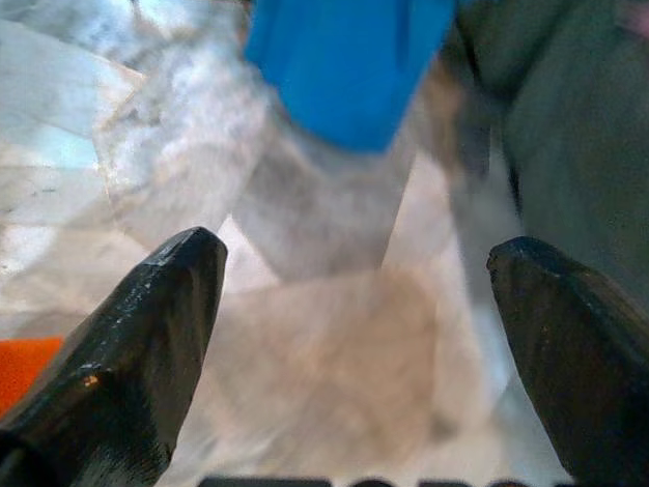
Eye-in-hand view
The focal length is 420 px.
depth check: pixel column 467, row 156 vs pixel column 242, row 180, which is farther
Pixel column 467, row 156.
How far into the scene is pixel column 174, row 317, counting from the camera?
About 7.2 cm.
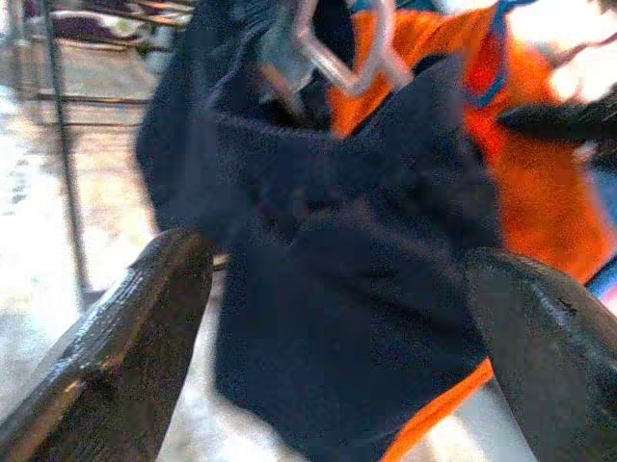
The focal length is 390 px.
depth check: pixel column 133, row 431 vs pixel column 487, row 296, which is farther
Pixel column 487, row 296.
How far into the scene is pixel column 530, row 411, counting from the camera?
About 7.3 cm.
